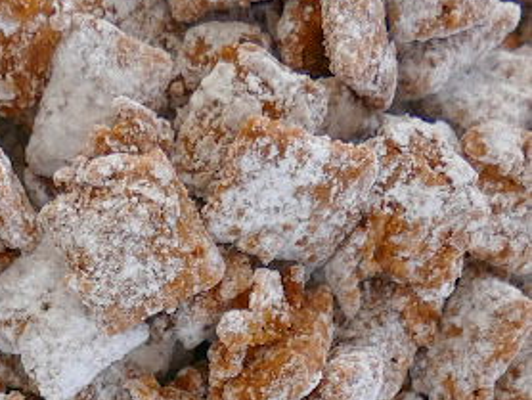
The coated cereal piece @ (131, 240) and the point at (521, 238) sit about 58 millimetres from each other.
Along the camera's viewing axis, the point at (521, 238) is 271 millimetres out.
The depth of the coated cereal piece @ (131, 240) is 258 millimetres.
The distance of the point at (389, 364) from the point at (467, 242) is about 21 millimetres.
The point at (454, 219) has a depth from the camera of 264 millimetres.
Seen from the camera, the point at (389, 364) lies at a depth of 271 millimetres.
